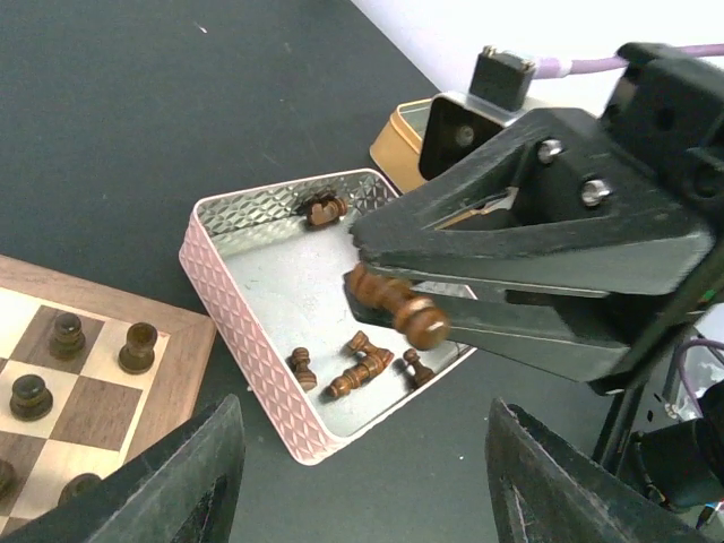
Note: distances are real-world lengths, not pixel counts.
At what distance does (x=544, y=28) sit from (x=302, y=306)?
51.2cm

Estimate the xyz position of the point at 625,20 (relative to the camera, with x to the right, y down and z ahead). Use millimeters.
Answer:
(312, -302, 522)

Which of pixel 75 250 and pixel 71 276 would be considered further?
pixel 75 250

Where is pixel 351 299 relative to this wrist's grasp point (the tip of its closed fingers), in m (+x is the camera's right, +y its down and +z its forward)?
(-0.004, -0.026, 0.026)

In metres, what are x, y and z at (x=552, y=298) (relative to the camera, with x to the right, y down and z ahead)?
(0.057, 0.007, 0.132)

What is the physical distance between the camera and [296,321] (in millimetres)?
313

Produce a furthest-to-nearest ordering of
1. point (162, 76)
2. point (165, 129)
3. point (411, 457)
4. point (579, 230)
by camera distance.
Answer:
1. point (162, 76)
2. point (165, 129)
3. point (411, 457)
4. point (579, 230)

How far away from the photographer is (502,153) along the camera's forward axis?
129mm

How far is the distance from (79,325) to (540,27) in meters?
0.628

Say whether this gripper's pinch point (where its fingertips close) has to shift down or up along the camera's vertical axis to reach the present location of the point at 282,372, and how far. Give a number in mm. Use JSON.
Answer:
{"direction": "down", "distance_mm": 20}

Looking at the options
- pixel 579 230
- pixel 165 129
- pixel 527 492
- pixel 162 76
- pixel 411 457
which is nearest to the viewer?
pixel 527 492

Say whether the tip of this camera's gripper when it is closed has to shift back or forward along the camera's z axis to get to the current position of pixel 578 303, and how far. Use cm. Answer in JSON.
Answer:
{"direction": "forward", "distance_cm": 3.7}

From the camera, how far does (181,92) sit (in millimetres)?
390

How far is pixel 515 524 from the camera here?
0.260 feet

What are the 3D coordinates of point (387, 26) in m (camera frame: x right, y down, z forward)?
(0.039, -0.400, 0.711)

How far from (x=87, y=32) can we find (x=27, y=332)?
0.976 feet

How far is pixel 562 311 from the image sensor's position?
5.09 inches

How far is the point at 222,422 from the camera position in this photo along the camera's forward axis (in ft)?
0.270

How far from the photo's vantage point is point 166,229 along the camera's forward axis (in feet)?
1.008

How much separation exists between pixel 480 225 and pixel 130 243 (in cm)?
23.5

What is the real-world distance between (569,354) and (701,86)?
0.077 m

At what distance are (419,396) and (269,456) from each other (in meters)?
0.122

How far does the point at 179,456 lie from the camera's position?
6.7 cm

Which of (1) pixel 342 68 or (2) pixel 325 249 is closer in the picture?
(2) pixel 325 249

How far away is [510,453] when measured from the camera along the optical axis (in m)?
0.080

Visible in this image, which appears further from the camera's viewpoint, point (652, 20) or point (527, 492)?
point (652, 20)

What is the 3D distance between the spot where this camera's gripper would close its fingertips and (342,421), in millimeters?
201
